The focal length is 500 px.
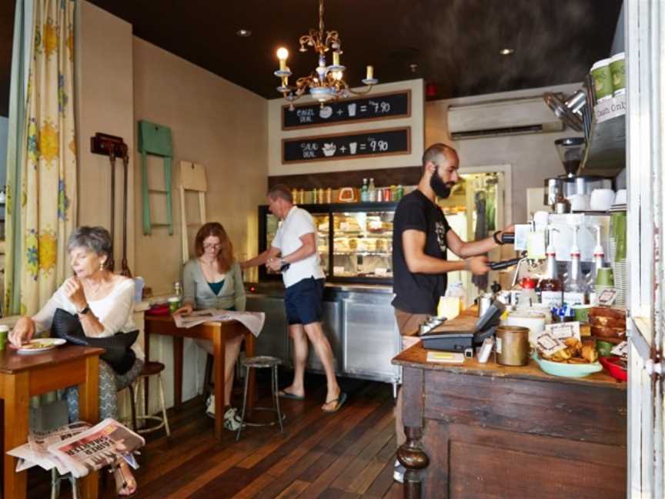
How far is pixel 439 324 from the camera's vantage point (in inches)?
82.4

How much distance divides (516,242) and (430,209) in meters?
0.59

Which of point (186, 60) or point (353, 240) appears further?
point (353, 240)

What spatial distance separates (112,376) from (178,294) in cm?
144

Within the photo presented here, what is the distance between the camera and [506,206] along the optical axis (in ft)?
17.6

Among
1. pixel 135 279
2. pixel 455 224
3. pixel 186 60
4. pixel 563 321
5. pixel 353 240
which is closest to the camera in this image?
pixel 563 321

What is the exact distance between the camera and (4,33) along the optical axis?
11.4 feet

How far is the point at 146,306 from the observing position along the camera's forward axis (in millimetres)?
3402

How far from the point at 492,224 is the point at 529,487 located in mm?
5459

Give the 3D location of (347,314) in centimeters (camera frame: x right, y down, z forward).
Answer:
(13, 57, 439)

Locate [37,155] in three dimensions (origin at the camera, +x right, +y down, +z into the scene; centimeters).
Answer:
(-170, -54, 290)

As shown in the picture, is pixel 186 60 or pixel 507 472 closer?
pixel 507 472

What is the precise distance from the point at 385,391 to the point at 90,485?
246 cm

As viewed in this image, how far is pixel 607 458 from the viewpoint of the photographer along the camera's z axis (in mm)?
1352

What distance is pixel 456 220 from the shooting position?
6160 mm

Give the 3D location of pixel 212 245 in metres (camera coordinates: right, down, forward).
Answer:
(-0.90, -0.03, 3.77)

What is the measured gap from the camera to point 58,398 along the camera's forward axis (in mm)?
2824

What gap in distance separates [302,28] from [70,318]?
2.52 m

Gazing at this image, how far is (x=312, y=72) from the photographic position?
4465 millimetres

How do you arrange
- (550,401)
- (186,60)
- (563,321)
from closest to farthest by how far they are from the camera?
(550,401) → (563,321) → (186,60)

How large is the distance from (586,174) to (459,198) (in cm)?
430

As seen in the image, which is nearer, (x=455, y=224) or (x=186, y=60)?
(x=186, y=60)

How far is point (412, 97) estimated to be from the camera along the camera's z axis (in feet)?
16.0
